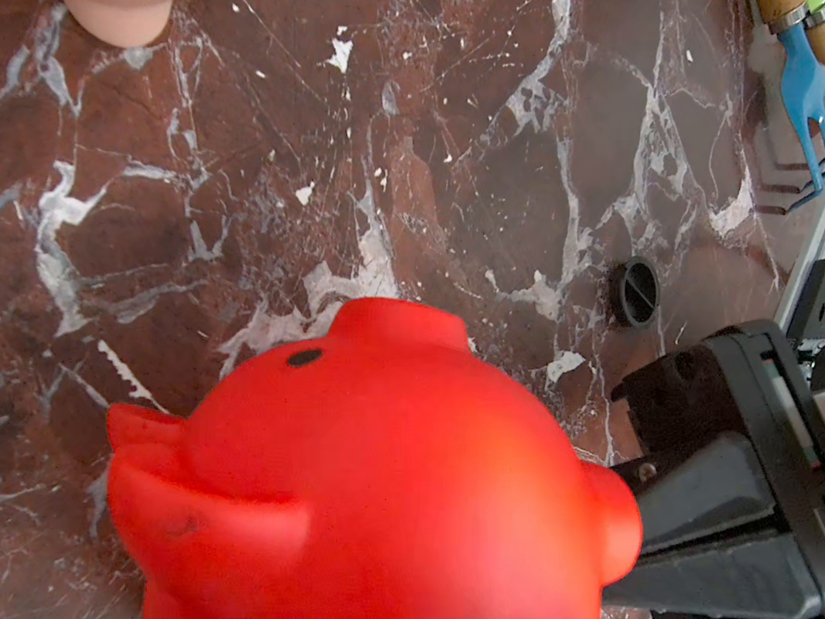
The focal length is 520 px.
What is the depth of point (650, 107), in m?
0.284
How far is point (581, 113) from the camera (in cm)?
25.3
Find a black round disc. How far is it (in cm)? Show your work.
Pixel: (637, 290)
Endpoints: (633, 258), (633, 327)
Span in pixels = 327 - 258 = 69 px
Real span ≈ 3.3 cm
Distance from the camera = focal length * real span / span in pixels = 520 * 3.3 / 69 = 24.9 cm
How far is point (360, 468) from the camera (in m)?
0.082
